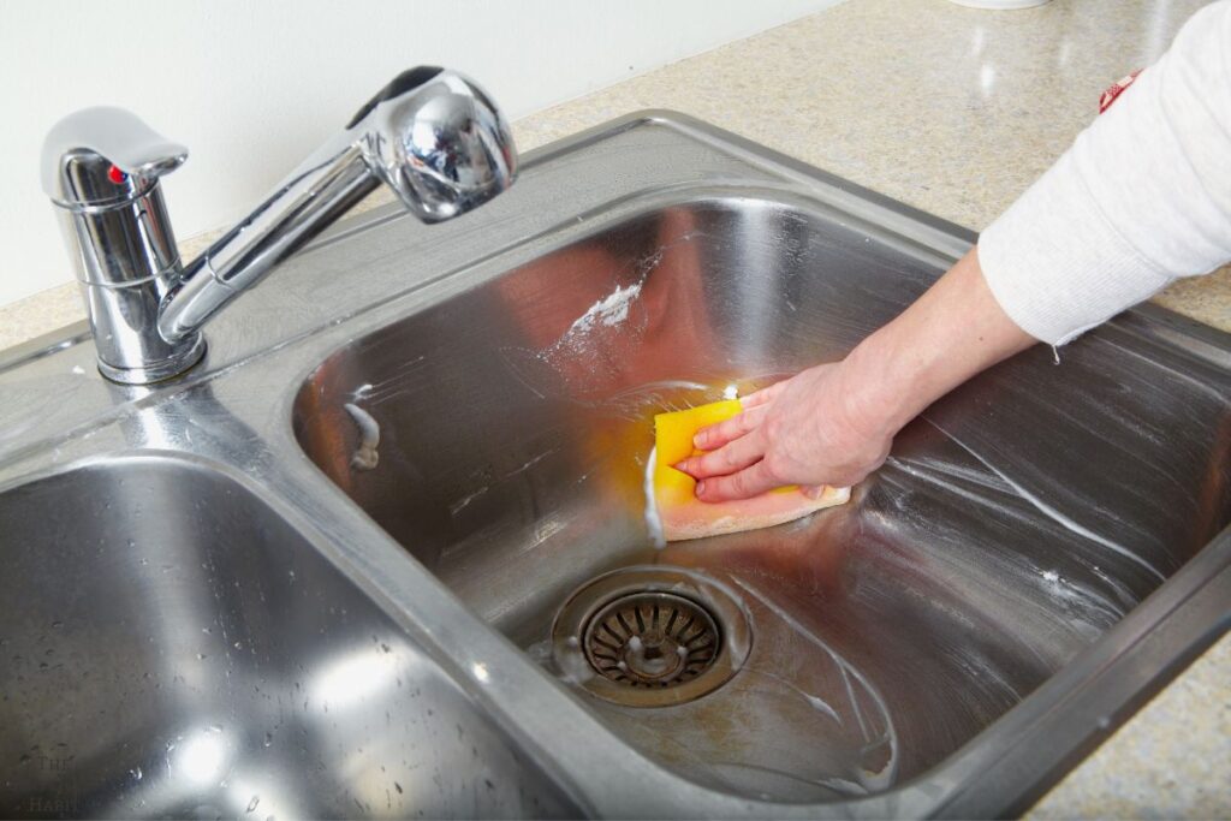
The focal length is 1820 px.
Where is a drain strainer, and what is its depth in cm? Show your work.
Pixel: (652, 636)
Opposite edges: (553, 638), (748, 634)
Apparent size = √((748 − 553)² + (638 − 634)²) = 195 px
True size ≈ 11.1 cm
Depth = focal length × true size / apparent size = 1820 × 11.1 / 195 = 103.6 cm
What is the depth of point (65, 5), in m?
0.949
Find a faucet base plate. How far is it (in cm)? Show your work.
Pixel: (160, 366)
Opposite edges: (107, 378), (204, 351)
Apparent size = √((204 − 107)² + (378 − 351)²) = 101 px
True size ≈ 5.2 cm
Depth = focal length × true size / apparent size = 1820 × 5.2 / 101 = 93.7 cm
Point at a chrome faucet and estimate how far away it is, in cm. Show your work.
Pixel: (142, 244)
Opposite edges: (79, 266), (507, 125)
Apparent size = √((507 − 79)² + (266 − 125)²) = 451 px
True size ≈ 20.7 cm
Depth = focal length × true size / apparent size = 1820 × 20.7 / 451 = 83.5 cm
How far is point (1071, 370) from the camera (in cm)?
97.5
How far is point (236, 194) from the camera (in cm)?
106.4
